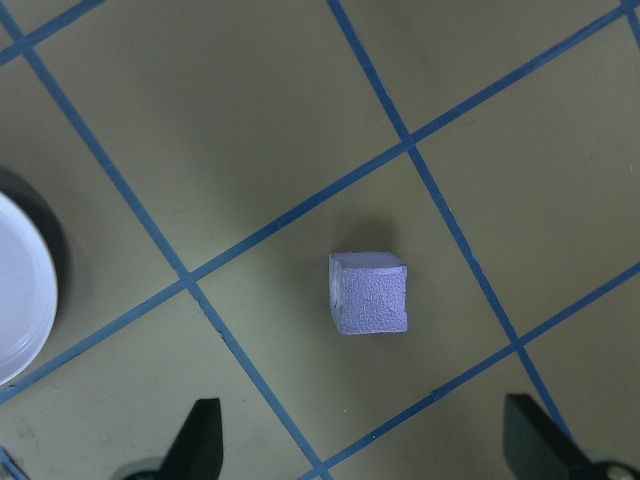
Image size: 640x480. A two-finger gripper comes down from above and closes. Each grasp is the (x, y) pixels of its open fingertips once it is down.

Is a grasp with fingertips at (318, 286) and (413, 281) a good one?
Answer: Yes

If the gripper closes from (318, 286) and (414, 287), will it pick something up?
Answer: Yes

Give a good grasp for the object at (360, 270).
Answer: [[324, 291], [408, 288]]

